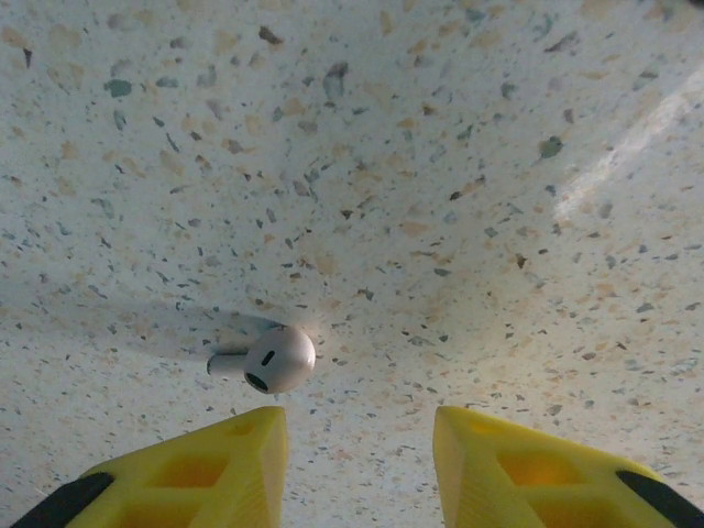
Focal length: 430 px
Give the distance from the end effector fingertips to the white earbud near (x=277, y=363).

0.9 inches.

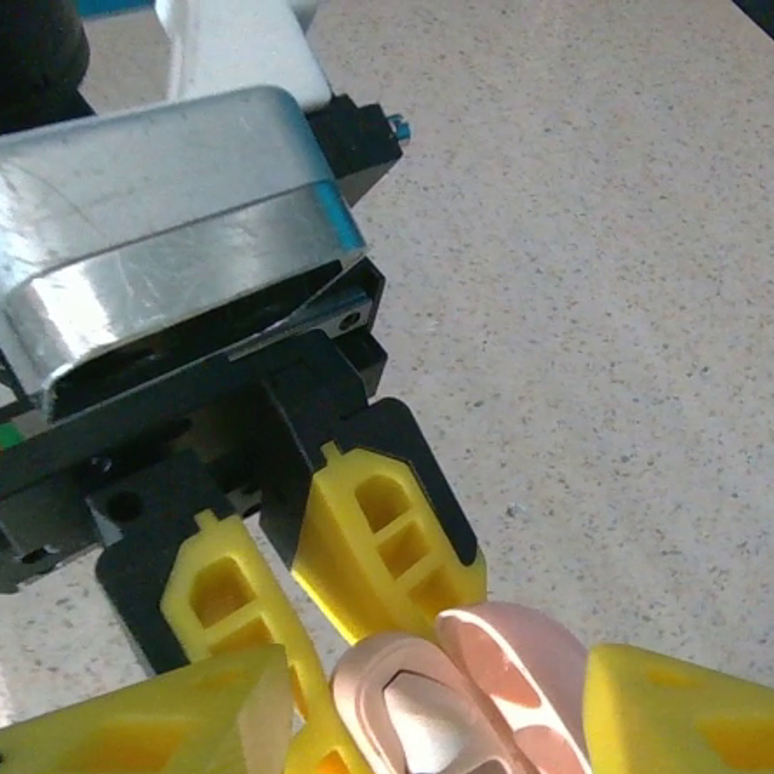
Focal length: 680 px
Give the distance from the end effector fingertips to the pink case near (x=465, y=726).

1.2 inches.

